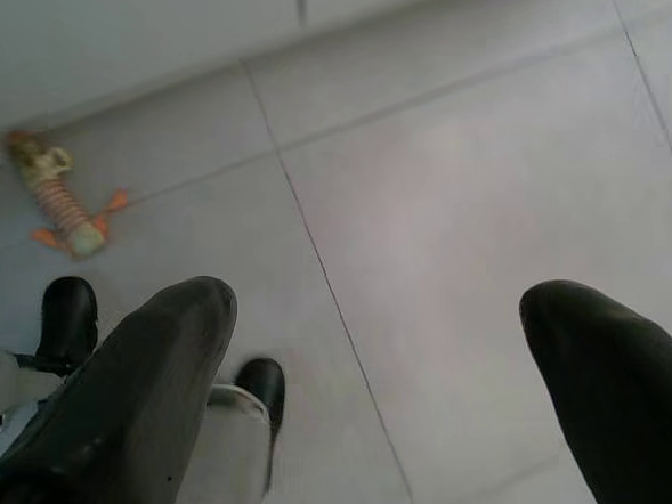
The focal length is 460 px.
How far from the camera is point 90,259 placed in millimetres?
635

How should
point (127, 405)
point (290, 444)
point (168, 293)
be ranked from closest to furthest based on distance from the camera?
point (127, 405)
point (168, 293)
point (290, 444)

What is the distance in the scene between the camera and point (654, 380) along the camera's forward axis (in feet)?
0.21

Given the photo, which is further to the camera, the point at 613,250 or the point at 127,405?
the point at 613,250

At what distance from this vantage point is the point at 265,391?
614mm

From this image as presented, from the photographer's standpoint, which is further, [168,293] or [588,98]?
[588,98]

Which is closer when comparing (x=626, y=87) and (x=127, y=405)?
(x=127, y=405)

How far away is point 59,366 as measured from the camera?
1.863 ft

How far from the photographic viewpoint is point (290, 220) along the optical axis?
650mm

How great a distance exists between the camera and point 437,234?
657mm

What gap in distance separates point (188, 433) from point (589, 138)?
0.75m

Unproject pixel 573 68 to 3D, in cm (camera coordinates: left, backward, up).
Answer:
(-35.4, -67.7, 27.3)

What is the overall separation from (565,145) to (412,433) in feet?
1.56

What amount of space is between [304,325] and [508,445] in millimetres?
341

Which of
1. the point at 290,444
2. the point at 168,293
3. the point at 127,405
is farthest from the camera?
the point at 290,444

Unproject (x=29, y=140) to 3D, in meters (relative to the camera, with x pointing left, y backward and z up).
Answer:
(0.406, -0.608, 0.147)

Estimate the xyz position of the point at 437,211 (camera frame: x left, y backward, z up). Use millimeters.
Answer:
(-146, -658, 58)

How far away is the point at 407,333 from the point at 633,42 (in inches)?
21.93

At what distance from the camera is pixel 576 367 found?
8.0cm

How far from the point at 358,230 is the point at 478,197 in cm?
18.1

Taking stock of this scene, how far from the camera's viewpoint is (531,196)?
26.24 inches

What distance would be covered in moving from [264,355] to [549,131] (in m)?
0.53

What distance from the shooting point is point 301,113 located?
65.1 cm
